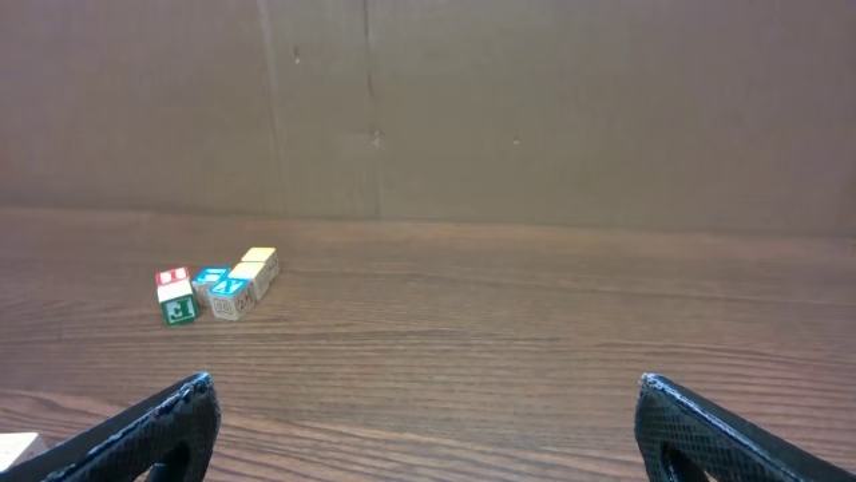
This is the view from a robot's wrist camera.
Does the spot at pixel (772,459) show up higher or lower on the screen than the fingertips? lower
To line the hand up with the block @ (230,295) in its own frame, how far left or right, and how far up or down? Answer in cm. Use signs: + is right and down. -19.0, 15.3
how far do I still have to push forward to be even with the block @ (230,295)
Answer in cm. 28.7
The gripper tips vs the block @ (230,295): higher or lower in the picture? lower
